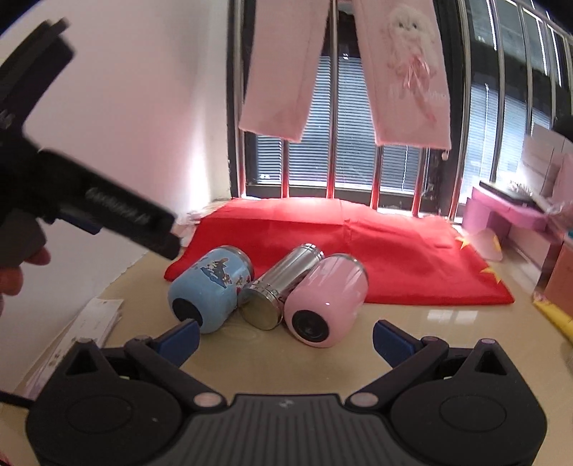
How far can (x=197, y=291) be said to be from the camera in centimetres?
29.5

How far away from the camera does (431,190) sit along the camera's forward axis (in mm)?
755

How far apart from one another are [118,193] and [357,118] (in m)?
0.728

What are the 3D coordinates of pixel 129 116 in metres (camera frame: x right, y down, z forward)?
(-0.317, -0.281, 0.408)

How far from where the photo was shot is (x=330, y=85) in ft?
2.050

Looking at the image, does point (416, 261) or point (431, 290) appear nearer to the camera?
point (431, 290)

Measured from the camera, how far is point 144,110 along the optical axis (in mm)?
451

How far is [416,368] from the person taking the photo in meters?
0.070

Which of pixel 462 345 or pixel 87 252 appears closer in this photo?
pixel 462 345

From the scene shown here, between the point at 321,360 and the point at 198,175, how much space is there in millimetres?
669

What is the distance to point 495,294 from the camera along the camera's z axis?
1.213ft

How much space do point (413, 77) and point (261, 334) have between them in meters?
0.615

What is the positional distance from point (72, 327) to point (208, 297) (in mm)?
251

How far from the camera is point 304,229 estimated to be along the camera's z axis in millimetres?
529

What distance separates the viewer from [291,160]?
75.6cm

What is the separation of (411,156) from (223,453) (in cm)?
88.7

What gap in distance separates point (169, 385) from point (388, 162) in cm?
84.1

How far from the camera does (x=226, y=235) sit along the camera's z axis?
527mm

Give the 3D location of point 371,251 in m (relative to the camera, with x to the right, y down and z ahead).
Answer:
(0.160, -0.012, 0.495)

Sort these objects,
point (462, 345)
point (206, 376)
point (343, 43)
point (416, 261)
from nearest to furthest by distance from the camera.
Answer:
point (206, 376) < point (462, 345) < point (416, 261) < point (343, 43)

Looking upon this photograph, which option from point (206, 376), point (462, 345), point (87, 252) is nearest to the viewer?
point (206, 376)

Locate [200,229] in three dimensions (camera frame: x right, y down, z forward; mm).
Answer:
(-187, -60, 546)

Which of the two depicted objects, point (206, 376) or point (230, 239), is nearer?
point (206, 376)
